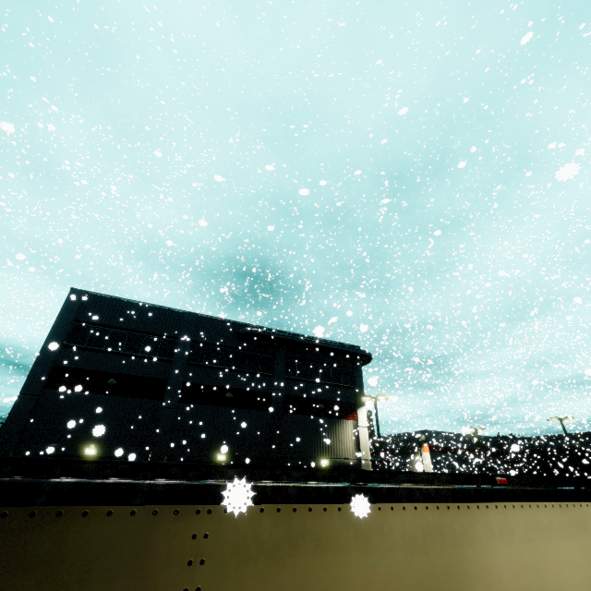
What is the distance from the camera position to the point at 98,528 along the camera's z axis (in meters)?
1.63

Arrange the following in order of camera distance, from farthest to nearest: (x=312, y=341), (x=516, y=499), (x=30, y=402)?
(x=312, y=341) → (x=30, y=402) → (x=516, y=499)

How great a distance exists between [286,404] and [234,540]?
23.5 m

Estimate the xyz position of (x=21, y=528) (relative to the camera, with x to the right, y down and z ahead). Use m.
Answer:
(-1.41, 1.20, 1.52)

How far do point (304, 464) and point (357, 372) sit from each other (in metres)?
9.51

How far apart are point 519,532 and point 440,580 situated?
3.54ft

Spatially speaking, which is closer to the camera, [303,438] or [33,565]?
[33,565]

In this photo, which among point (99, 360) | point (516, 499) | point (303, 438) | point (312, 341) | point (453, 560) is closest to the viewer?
point (453, 560)

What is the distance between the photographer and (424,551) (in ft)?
7.50

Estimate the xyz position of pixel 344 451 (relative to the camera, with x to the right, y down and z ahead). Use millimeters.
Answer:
(4067, 12810, 24328)

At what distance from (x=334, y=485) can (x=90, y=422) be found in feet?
72.0

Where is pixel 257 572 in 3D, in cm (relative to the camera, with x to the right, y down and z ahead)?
(-24, 170, 182)

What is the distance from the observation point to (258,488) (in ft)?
6.62

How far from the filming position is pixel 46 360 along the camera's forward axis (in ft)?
62.0

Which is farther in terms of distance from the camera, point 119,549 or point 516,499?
point 516,499

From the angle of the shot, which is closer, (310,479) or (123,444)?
(310,479)

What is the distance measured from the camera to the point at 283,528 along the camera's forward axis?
6.50 ft

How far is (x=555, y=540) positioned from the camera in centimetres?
284

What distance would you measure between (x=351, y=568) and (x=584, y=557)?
2662mm

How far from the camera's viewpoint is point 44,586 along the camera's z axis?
4.79 feet

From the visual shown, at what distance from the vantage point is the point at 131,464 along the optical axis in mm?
1845

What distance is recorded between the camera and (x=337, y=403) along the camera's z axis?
26.1 metres

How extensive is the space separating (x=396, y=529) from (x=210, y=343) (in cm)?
2307
